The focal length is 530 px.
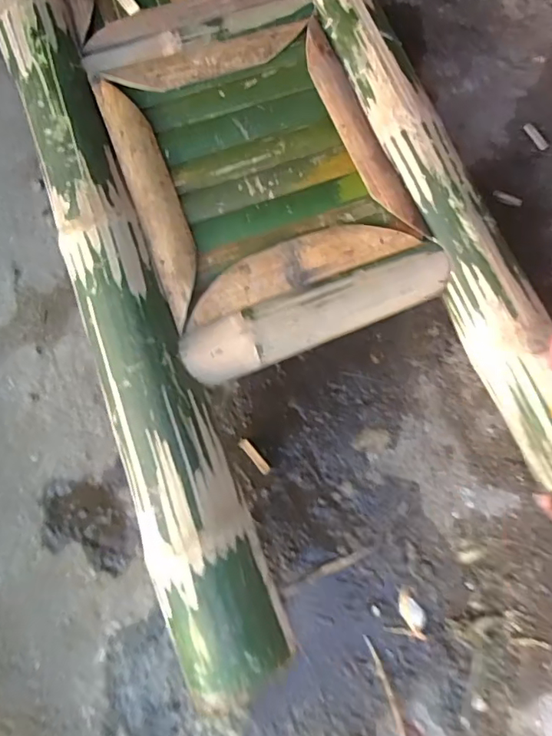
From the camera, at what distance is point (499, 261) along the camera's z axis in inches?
23.51

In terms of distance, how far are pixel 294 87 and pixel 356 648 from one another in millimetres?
705

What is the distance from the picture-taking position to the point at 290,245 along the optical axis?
23.67 inches

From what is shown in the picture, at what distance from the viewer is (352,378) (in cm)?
71.4

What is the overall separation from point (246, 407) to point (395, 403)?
19.8 centimetres

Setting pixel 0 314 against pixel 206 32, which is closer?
pixel 206 32

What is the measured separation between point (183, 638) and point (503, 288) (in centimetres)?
49.3

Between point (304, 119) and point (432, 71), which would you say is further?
point (432, 71)

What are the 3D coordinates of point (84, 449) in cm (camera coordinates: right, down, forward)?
(-24.7, 9.8, 72.8)

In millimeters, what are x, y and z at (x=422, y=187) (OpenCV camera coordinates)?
(182, -224, 611)

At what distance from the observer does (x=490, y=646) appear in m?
0.675

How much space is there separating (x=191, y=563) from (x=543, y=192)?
665 mm

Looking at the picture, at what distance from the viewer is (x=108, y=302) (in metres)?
0.576

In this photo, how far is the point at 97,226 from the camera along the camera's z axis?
58.8 cm

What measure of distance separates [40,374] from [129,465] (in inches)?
9.91

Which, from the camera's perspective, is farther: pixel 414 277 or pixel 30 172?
pixel 30 172

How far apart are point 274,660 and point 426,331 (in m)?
0.412

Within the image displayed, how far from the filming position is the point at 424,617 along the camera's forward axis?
68.4 centimetres

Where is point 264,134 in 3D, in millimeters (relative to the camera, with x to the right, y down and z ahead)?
(-14, -301, 635)

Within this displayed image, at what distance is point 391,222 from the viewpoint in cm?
61.9

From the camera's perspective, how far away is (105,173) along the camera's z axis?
0.604 m
